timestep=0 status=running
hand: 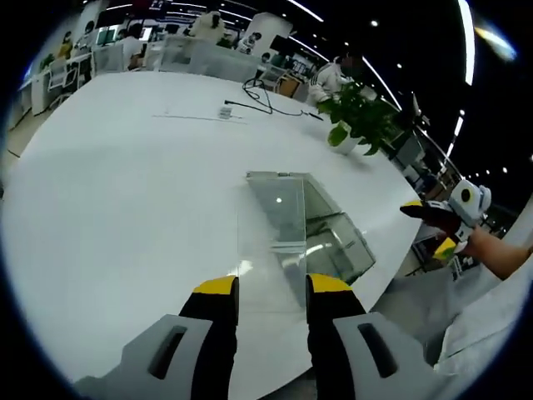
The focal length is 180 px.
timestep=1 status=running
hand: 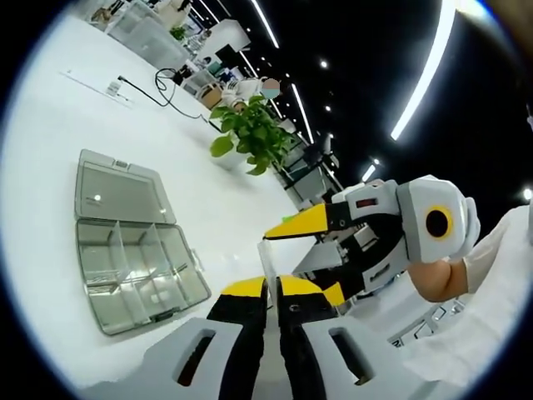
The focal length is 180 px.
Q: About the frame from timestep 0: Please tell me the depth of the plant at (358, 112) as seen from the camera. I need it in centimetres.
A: ~56.9 centimeters
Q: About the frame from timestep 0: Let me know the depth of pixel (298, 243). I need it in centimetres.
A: ~13.4 centimeters
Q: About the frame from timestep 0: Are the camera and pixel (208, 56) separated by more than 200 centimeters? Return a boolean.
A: False
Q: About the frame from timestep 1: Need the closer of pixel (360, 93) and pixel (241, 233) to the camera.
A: Pixel (241, 233)
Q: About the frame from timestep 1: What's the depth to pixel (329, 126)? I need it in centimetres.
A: ~461.6 centimeters
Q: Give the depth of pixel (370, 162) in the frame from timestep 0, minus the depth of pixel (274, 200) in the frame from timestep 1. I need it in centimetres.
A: -27.1 centimeters
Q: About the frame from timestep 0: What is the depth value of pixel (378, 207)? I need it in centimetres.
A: ~54.9 centimeters
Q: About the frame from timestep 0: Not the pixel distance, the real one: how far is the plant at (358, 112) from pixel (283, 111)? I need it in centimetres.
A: ~37.1 centimeters
